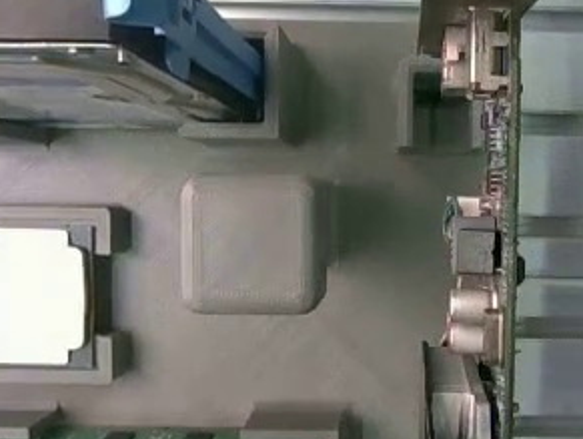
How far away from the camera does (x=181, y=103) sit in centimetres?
22.9

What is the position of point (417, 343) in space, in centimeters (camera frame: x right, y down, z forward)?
(4.8, 4.8, 29.8)

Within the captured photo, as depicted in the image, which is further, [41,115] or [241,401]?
[241,401]

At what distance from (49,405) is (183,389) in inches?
1.99

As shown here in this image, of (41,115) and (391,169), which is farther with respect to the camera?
(391,169)

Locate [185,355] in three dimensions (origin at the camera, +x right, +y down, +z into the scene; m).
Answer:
(-0.039, 0.052, 0.310)

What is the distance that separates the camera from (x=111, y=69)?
171 mm

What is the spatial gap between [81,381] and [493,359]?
0.668 ft

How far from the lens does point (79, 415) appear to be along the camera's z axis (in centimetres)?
31.5

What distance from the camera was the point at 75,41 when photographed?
0.515 ft

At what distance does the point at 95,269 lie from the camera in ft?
1.000

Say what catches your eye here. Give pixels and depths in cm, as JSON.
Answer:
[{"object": "gpu", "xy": [485, 317], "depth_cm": 13.8}]

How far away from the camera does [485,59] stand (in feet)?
0.434

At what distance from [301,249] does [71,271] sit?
159 mm

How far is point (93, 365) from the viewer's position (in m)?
0.302

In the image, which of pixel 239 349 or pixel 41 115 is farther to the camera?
pixel 239 349

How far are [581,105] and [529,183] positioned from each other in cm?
3.6

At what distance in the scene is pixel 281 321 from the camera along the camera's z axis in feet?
1.000
